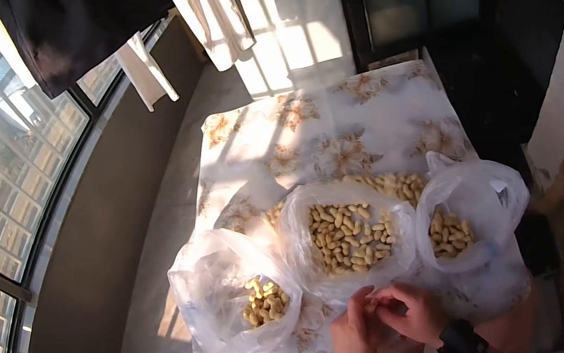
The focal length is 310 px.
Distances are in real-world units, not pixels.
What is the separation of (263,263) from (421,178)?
31.9cm

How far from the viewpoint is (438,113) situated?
23.86 inches

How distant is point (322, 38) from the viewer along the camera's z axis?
1179mm

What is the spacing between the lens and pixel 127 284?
1203mm

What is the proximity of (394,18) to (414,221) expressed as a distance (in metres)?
1.095

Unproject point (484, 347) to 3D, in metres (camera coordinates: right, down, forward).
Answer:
(0.258, 0.238, 0.298)

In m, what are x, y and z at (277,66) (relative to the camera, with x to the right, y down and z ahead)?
(-0.020, -0.482, 1.308)

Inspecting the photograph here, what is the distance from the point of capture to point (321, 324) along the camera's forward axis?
46.3cm

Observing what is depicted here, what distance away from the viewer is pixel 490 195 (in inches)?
18.61

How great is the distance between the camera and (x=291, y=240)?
1.640 ft

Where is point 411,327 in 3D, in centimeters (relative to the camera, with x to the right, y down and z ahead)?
(17.6, 21.8, 37.3)

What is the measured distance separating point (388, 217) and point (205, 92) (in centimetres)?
164.8

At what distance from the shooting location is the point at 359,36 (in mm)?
1247

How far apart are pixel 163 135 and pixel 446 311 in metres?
1.560

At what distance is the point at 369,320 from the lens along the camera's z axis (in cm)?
39.5

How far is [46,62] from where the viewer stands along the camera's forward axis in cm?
30.0

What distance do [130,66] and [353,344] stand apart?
101.4 cm

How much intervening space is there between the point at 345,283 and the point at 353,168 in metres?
0.251
